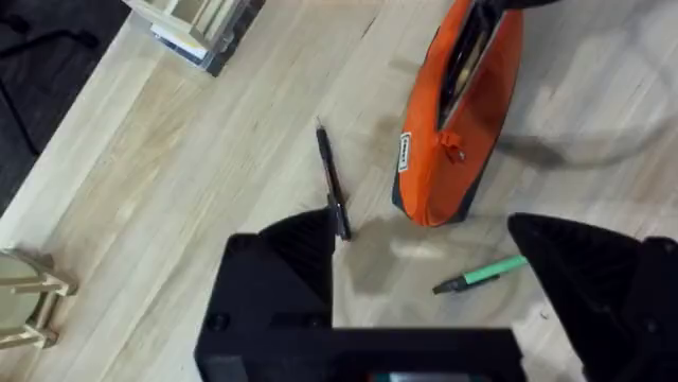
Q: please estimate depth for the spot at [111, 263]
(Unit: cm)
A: 48.7 cm
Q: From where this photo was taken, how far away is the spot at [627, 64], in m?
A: 0.381 m
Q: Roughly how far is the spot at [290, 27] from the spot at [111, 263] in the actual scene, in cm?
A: 37.1 cm
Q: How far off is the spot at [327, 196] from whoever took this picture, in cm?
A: 42.7 cm
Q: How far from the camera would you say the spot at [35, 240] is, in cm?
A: 52.1 cm
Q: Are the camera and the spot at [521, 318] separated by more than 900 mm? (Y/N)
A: N
